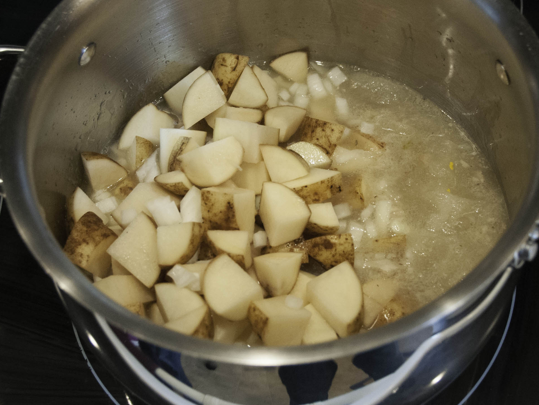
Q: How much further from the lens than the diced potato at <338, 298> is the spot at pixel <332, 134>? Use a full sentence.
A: The spot at pixel <332, 134> is more remote from the camera than the diced potato at <338, 298> by 0.087 m.
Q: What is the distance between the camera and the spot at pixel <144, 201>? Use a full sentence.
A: In this image, the depth of the spot at pixel <144, 201> is roughly 0.481 m.
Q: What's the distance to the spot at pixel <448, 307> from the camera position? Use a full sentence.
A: The distance between the lens and the spot at pixel <448, 307> is 0.357 m.
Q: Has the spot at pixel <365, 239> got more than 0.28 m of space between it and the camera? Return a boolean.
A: True
